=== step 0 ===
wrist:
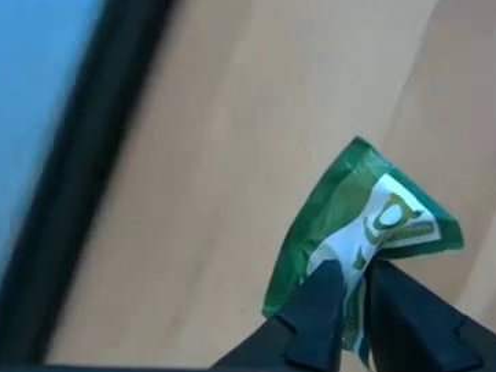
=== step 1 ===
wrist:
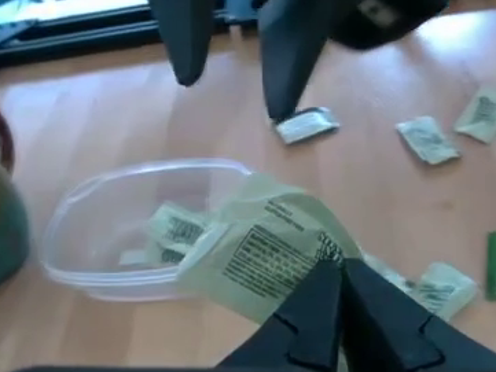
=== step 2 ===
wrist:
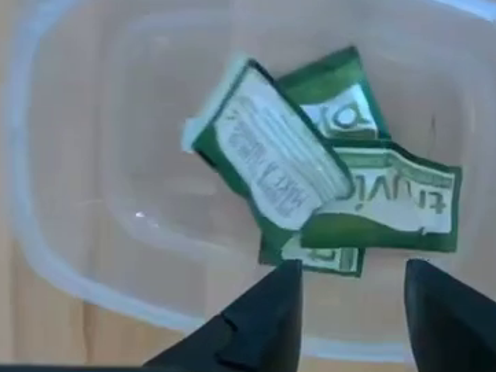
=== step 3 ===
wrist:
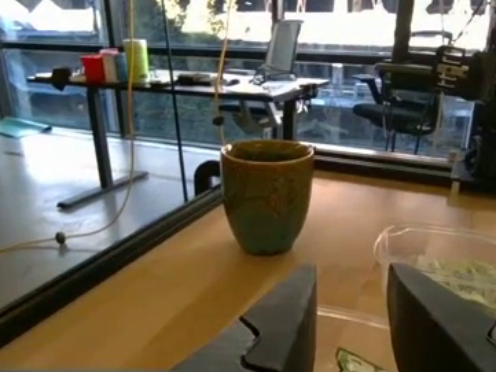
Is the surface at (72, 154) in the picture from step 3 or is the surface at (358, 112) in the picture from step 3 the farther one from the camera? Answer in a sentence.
The surface at (72, 154) in the picture from step 3 is the farther one.
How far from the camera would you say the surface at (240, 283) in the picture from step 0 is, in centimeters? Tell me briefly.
Approximately 17.5 centimeters.
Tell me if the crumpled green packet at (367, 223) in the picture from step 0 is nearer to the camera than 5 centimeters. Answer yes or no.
no
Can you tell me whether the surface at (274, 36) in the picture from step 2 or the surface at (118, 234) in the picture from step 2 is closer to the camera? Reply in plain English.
The surface at (274, 36) in the picture from step 2, by the look of it.
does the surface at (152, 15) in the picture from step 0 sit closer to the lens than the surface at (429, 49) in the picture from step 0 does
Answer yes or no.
no
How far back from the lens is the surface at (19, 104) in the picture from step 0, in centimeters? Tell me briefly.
Maybe 20.4 centimeters.
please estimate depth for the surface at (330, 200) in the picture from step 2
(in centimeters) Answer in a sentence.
It's 13.9 centimeters away.
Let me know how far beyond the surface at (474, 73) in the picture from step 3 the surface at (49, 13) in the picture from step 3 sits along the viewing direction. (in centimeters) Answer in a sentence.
I'd say 387.3 centimeters.
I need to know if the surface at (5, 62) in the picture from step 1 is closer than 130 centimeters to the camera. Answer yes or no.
yes
